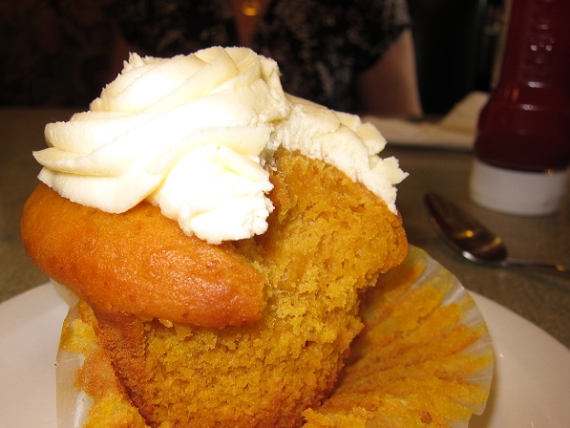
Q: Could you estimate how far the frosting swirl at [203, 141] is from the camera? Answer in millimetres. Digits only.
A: 187
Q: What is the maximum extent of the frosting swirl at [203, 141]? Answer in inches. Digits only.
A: 3.1
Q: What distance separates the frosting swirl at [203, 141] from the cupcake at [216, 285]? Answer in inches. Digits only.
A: 1.2
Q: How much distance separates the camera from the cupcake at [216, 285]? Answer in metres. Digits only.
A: 0.186
